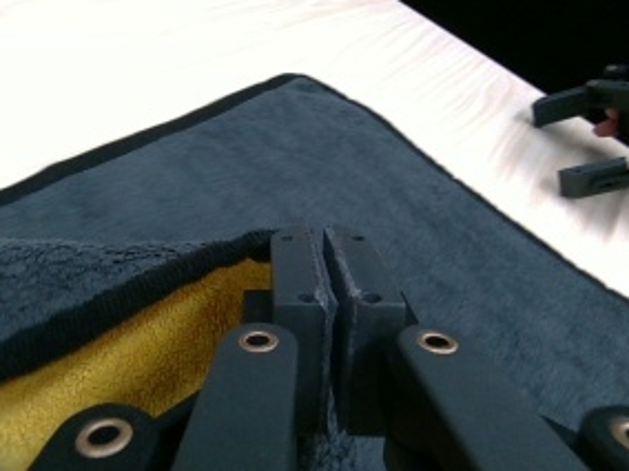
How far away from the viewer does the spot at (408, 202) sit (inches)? About 11.2in
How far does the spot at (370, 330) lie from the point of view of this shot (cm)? About 7.9cm
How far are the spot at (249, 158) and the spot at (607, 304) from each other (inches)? About 8.7in
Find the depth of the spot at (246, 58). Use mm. About 333mm
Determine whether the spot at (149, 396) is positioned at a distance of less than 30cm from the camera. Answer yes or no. Yes
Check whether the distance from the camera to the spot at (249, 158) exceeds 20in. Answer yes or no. No
